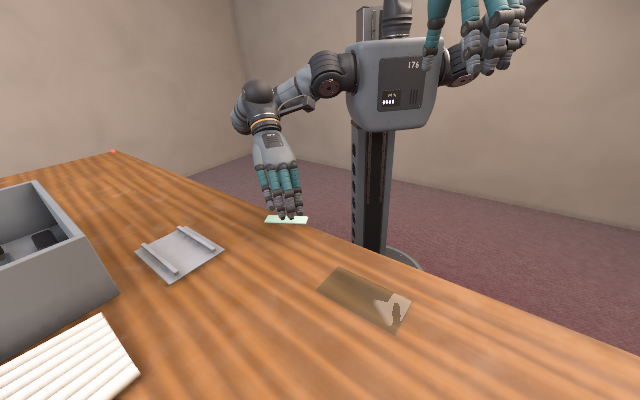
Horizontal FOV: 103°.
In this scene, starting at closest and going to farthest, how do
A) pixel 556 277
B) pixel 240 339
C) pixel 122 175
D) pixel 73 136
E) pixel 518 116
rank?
pixel 240 339 < pixel 122 175 < pixel 556 277 < pixel 518 116 < pixel 73 136

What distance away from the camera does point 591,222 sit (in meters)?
1.708

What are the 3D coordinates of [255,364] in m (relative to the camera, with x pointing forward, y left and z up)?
(0.283, 0.072, -0.183)

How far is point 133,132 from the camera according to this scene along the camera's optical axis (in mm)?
2369

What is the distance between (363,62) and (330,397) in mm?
656

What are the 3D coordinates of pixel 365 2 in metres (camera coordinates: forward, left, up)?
(2.004, -0.358, 1.554)

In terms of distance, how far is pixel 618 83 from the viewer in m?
1.409

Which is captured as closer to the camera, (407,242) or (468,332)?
(468,332)

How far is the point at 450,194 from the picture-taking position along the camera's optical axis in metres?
2.159

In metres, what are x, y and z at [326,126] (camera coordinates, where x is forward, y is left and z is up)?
(2.720, -0.069, 0.785)

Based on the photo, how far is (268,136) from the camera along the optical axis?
18.83 inches

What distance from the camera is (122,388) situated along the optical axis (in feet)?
0.861

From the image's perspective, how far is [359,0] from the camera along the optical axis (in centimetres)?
202.4

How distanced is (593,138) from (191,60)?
3.340 metres

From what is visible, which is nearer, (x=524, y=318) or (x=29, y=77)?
(x=524, y=318)

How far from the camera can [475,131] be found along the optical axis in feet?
6.276

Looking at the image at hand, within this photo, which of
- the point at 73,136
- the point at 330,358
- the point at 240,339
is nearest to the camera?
the point at 330,358

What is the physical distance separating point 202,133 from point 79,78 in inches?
42.04

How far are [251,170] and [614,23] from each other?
2.885 m

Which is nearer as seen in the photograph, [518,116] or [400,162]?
[518,116]

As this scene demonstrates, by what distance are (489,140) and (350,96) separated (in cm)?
165.5

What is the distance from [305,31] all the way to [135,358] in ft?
9.086

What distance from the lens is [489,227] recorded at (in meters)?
1.725
